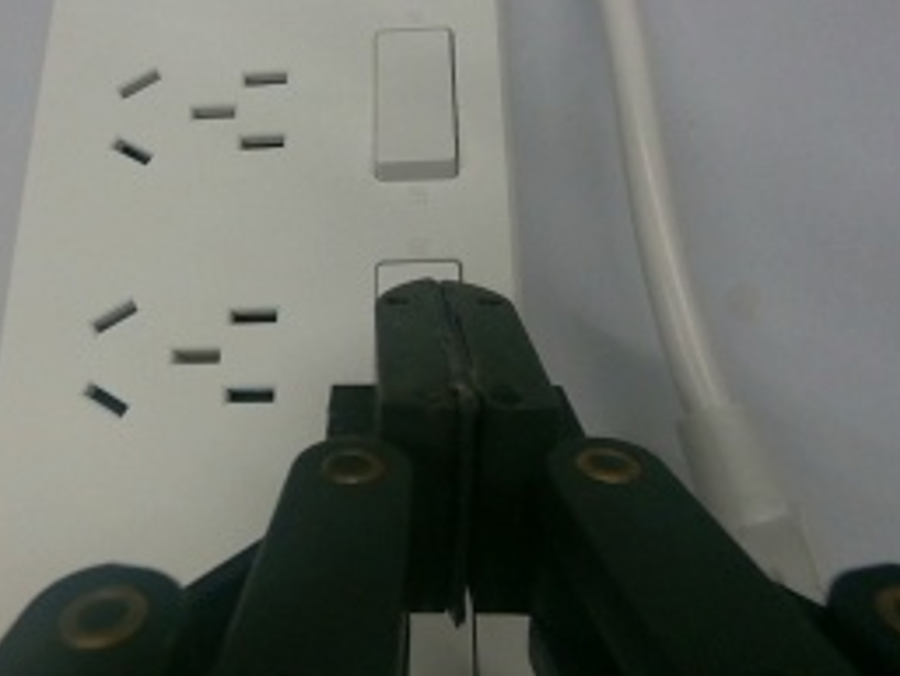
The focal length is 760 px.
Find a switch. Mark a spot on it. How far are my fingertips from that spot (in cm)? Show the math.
Where the fingertips would meet: at (429, 358), depth ≈ 11.2 cm
Switch: at (414, 145), depth ≈ 12.6 cm
Ahead = object depth - fingertip depth = 12.6 - 11.2 = 1.4 cm
Right of the fingertips ≈ -0.1 cm
Down from the fingertips ≈ -3.4 cm
Total distance = √(ahead² + right² + down²) = √(1.4² + (-0.1)² + (-3.4)²) = 3.7 cm
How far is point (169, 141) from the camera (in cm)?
13.3
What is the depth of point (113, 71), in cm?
13.8
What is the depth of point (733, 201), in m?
0.14
